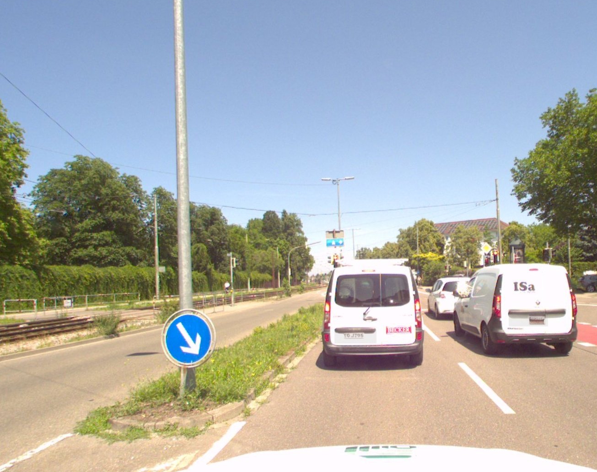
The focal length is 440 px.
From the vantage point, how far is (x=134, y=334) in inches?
603

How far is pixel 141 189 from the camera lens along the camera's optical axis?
50.5m

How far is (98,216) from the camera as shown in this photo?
48.3 m

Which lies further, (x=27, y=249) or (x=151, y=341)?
(x=27, y=249)

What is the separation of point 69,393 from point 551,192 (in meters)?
42.4

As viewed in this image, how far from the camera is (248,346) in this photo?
888 cm

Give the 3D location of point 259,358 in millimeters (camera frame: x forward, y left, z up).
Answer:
(7351, 581, -1999)

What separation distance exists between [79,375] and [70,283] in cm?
2947

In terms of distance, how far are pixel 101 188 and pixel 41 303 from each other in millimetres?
23568

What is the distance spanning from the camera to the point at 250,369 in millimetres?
6788

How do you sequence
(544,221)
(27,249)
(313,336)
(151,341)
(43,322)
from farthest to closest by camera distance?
1. (544,221)
2. (27,249)
3. (43,322)
4. (151,341)
5. (313,336)

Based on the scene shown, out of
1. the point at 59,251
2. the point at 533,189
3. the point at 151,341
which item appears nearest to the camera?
the point at 151,341

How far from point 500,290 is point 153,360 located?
275 inches

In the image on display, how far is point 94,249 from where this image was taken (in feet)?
158

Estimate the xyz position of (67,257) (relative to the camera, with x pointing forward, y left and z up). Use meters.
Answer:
(52.44, 23.89, -2.54)

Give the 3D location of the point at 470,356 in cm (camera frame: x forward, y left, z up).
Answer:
(785, -329, -225)

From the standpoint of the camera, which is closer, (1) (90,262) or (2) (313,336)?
(2) (313,336)

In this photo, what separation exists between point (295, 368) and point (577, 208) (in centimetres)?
4110

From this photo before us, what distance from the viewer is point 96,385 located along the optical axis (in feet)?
24.1

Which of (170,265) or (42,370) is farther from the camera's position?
(170,265)

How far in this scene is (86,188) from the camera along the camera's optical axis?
48.0 metres

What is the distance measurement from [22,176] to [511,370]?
32.5 meters

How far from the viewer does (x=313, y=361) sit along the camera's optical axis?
8.01 m
